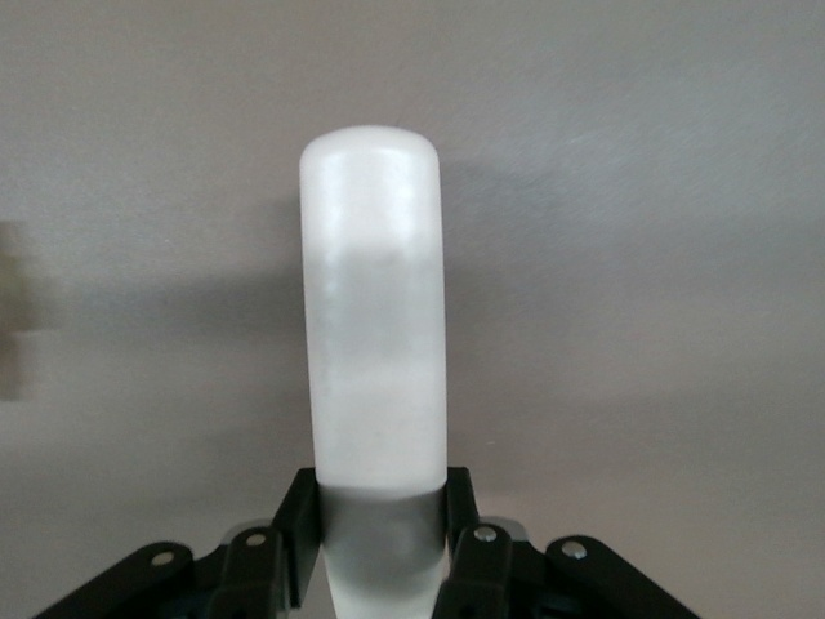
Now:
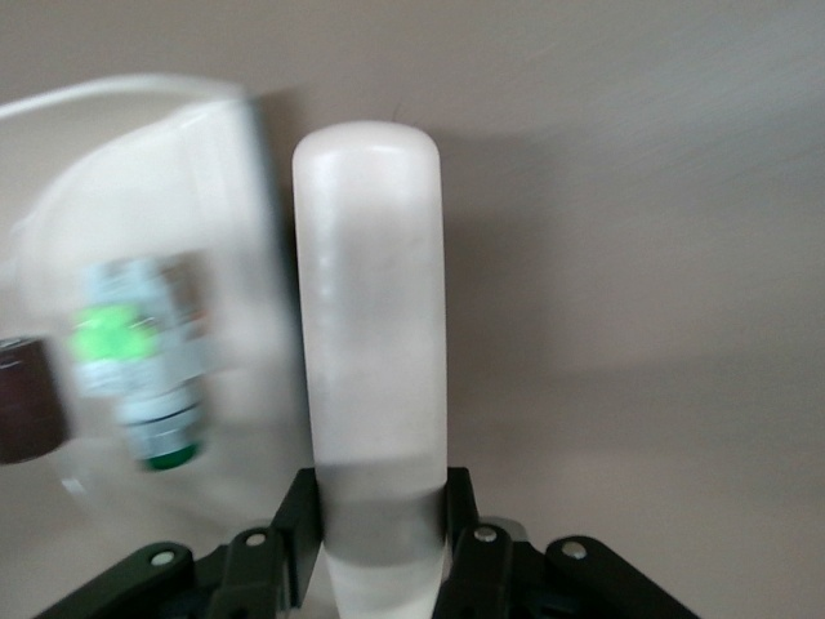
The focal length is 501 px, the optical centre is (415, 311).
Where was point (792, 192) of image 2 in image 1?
[163, 229]
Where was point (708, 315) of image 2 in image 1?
[116, 321]
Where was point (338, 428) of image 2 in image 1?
moved
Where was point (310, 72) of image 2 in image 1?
out of view
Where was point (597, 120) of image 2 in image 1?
[15, 158]
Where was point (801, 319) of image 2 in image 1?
[183, 328]
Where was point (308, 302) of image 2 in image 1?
moved
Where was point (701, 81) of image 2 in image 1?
[89, 138]
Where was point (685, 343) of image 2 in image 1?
[102, 343]
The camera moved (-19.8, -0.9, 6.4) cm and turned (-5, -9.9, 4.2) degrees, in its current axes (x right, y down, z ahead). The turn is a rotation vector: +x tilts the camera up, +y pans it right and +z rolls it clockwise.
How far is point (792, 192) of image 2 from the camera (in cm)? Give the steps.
Match in image 1: (163, 229)
Lens distortion: small
Without the rotation = (163, 229) rotated by (5, 9.9, -4.2) degrees = (254, 205)
Parallax in x = 254 - 792 = -538 px
Pixels from centre = 254 - 415 = -161 px
Depth = (focal length · move right - pixels from centre · move ahead) / parallax = (501 · (-19.8) - (-161) · 6.4) / (-538) = (-9919.8 - (-1030.4)) / (-538) = -8889.4 / (-538) = 16.5 cm
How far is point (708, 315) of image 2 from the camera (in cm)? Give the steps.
Match in image 1: (116, 321)
Lens distortion: small
Without the rotation = (116, 321) rotated by (5, 9.9, -4.2) degrees = (223, 295)
Parallax in x = 223 - 708 = -485 px
Pixels from centre = 223 - 415 = -192 px
Depth = (focal length · move right - pixels from centre · move ahead) / parallax = (501 · (-19.8) - (-192) · 6.4) / (-485) = (-9919.8 - (-1228.8)) / (-485) = -8691 / (-485) = 17.9 cm
